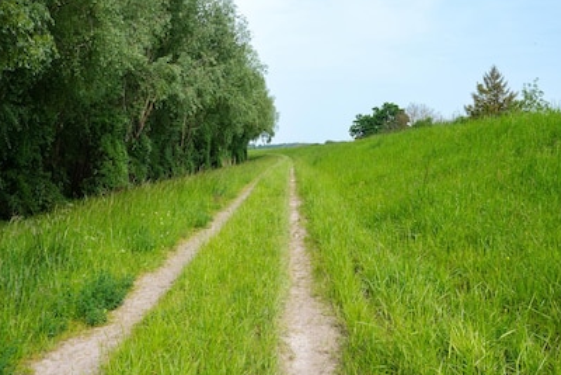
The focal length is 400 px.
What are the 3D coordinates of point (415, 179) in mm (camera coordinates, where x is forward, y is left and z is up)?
(9253, -3018, 209)

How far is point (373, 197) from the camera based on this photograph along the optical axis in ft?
29.9

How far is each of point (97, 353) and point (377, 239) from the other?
420 cm

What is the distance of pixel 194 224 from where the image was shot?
361 inches

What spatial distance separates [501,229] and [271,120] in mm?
49725

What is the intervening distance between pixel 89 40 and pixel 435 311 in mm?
10232

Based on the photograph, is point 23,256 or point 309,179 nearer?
point 23,256

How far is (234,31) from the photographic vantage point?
80.0 feet

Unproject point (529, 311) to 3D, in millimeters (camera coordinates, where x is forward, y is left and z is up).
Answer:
(3489, -2031, -1006)

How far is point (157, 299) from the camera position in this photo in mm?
4736

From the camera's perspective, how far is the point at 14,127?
11648 millimetres

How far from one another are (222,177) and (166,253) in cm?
1211

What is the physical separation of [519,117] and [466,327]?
8.58 meters

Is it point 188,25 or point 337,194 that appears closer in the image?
point 337,194

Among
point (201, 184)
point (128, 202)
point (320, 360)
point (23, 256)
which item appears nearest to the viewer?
point (320, 360)

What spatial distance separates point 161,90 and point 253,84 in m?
13.4

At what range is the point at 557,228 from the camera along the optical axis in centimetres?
450

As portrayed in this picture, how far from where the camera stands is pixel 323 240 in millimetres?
6634

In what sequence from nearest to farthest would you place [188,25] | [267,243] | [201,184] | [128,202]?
[267,243]
[128,202]
[201,184]
[188,25]

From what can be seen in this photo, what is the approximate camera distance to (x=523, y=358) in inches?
113

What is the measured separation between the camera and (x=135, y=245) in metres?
6.67

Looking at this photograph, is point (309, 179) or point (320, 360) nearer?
point (320, 360)

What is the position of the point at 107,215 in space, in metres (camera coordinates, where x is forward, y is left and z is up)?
(8.50, 3.79, -0.60)
